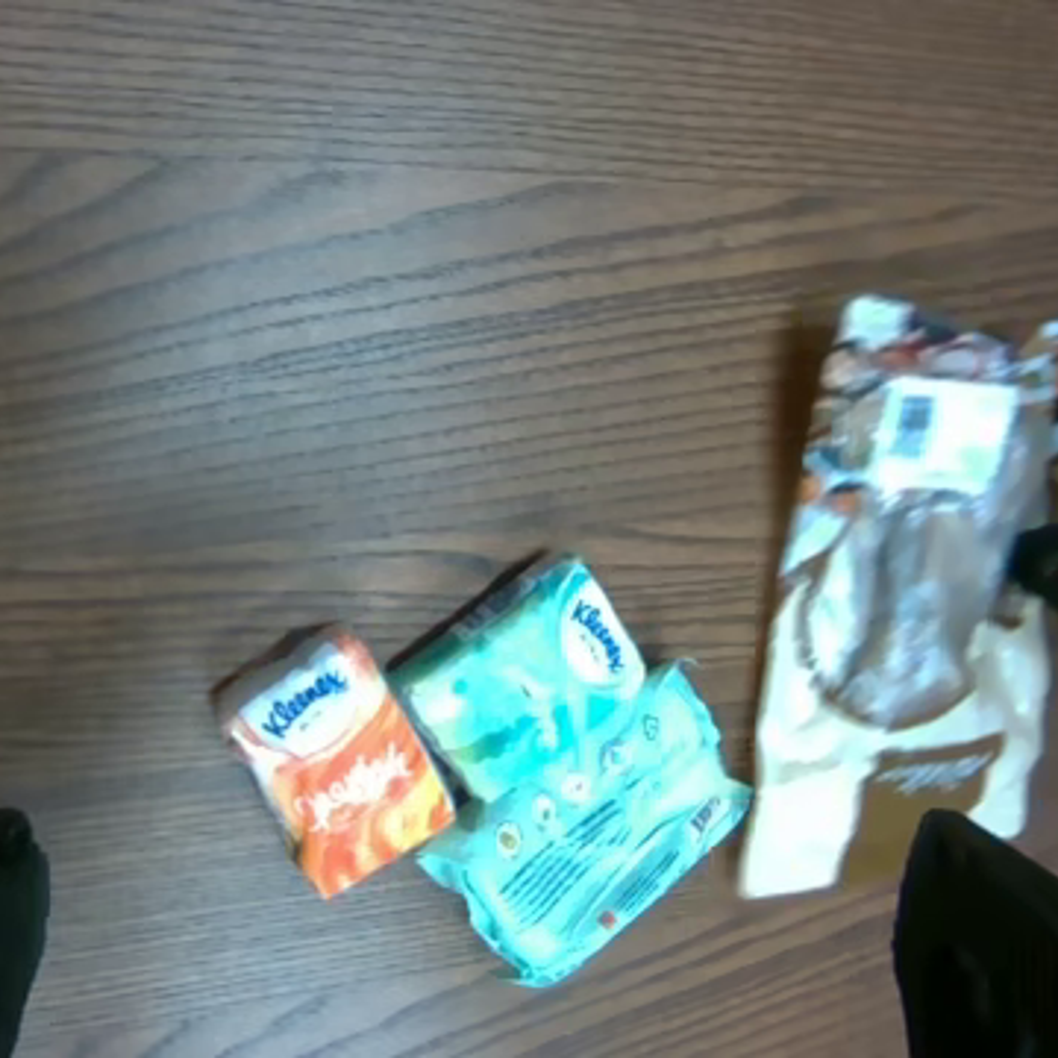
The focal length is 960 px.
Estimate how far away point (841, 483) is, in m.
0.353
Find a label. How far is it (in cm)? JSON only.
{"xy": [944, 424], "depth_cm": 34.4}
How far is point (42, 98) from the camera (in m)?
0.278
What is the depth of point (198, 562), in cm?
30.8
